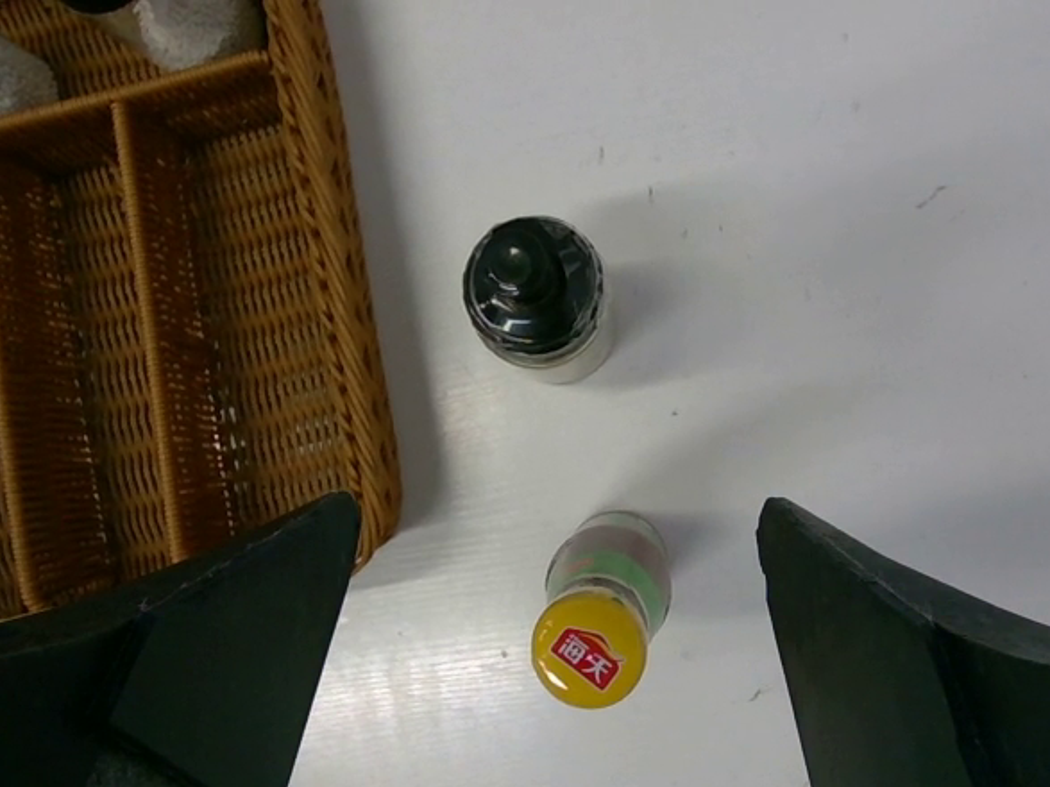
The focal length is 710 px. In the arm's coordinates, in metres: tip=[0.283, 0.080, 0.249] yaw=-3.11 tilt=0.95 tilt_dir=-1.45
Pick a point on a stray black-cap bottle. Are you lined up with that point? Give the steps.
Stray black-cap bottle: pixel (535, 294)
Going straight down, the gripper lands at: (630, 489)
Gap right in the picture ≈ -0.027 m
Gap up in the picture ≈ 0.076 m
Picture right, in the arm's axes = (cos(yaw), sin(yaw)) = (cos(-3.11), sin(-3.11)) = (-1.000, -0.032)
Picture up, in the arm's axes = (-sin(yaw), cos(yaw)) = (0.032, -1.000)
Move = gap right * picture right + gap up * picture up = -0.027 * (-1.000, -0.032) + 0.076 * (0.032, -1.000) = (0.029, -0.075) m
Goal = tip + move = (0.283, 0.080) + (0.029, -0.075) = (0.312, 0.005) m
Length of the move = sqrt(0.029^2 + (-0.075)^2) = 0.080 m
Lined up (within 0.02 m)? 0.080 >= 0.02, so no
